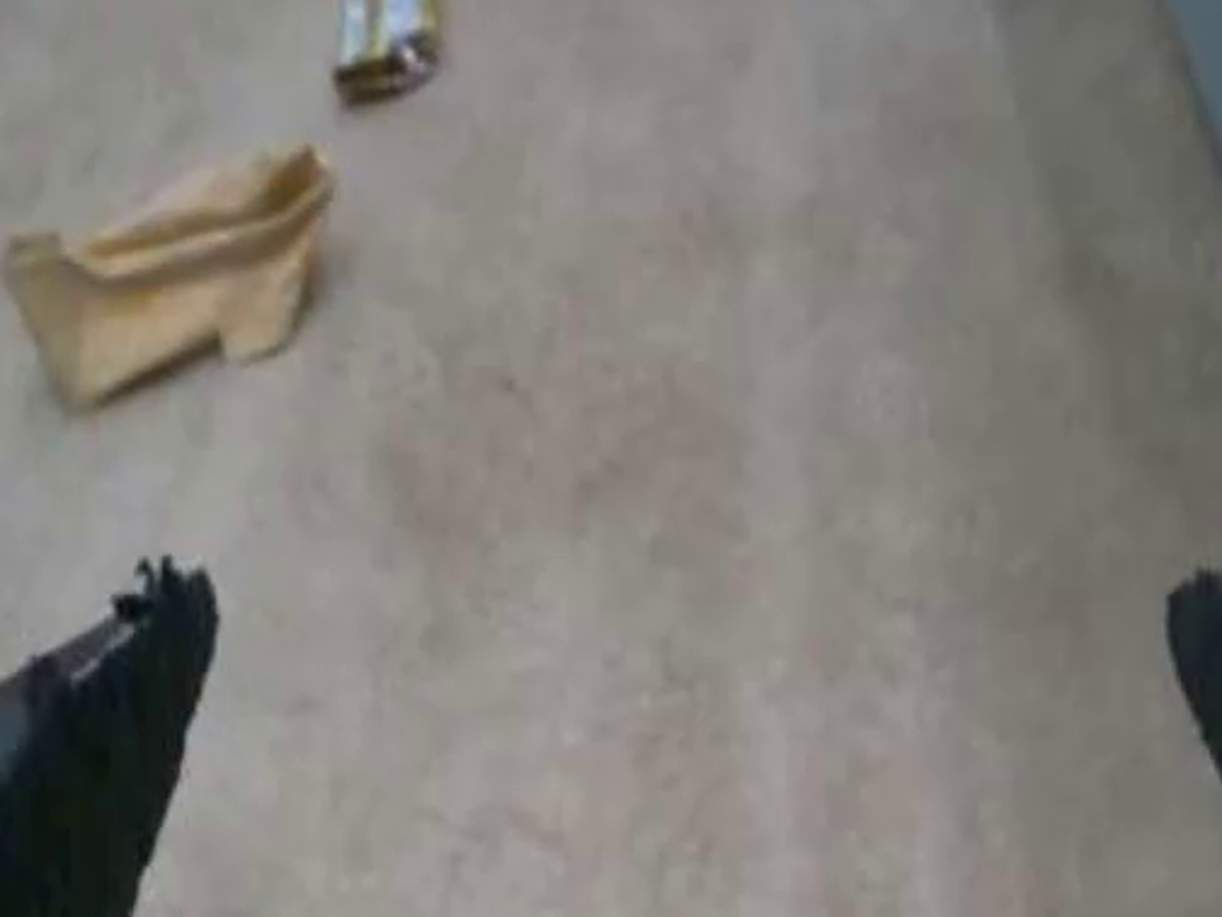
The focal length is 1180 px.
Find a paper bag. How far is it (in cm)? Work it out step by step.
Location: (168, 265)
Endpoints: (27, 327), (321, 237)
Size in the image = √((321 − 27)² + (327 − 237)²) = 307 px
Physical size ≈ 16.8 cm
Distance = focal length × physical size ÷ size in the image = 1180 × 16.8 ÷ 307 = 64.6 cm
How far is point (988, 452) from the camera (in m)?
0.59
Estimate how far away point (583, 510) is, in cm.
59.9
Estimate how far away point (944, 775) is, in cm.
49.3
